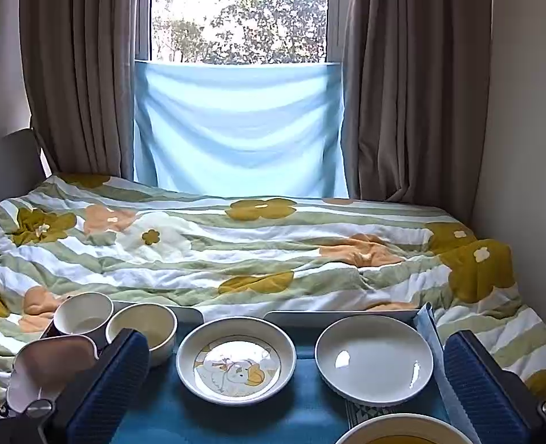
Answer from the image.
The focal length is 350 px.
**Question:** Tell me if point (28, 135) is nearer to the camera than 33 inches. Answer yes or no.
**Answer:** No.

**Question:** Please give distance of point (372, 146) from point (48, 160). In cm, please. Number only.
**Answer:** 155.5

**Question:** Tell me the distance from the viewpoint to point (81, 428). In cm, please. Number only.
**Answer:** 6.6

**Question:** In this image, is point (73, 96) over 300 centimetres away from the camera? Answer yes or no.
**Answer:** No.

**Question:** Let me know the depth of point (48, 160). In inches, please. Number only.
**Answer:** 57.7

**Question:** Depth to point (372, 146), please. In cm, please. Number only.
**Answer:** 148.8

